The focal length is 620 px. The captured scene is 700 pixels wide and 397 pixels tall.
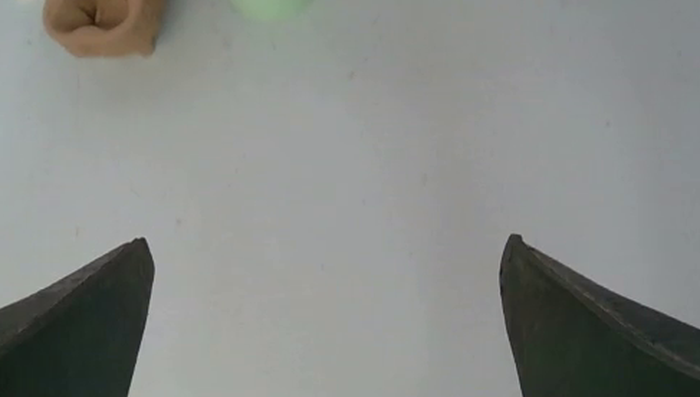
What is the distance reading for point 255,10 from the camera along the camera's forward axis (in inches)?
23.96

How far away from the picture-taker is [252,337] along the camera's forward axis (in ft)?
1.73

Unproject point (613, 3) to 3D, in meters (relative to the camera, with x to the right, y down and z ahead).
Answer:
(0.237, -0.176, 0.561)

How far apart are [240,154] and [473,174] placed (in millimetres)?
214

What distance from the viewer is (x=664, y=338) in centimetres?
9.0

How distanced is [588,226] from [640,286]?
0.06 m

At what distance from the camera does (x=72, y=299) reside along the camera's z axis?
103 millimetres

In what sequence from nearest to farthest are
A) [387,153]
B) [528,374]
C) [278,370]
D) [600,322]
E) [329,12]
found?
[600,322]
[528,374]
[278,370]
[387,153]
[329,12]

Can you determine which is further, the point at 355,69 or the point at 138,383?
the point at 355,69

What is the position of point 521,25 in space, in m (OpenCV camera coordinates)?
(0.157, -0.159, 0.570)

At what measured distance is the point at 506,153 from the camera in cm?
53.7

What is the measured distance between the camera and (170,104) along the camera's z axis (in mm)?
611

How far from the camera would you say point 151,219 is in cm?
57.6

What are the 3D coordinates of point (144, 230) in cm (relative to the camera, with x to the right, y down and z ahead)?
(-19.3, 3.0, 57.4)

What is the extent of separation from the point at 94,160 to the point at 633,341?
600mm

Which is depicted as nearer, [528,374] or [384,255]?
[528,374]

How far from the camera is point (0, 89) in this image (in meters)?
0.65

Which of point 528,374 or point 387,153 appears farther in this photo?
point 387,153

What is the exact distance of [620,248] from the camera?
1.633ft

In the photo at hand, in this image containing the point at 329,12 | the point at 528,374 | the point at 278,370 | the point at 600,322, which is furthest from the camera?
the point at 329,12

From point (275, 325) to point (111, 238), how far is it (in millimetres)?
184

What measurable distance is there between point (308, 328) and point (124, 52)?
0.32m

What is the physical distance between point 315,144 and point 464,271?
0.577 feet
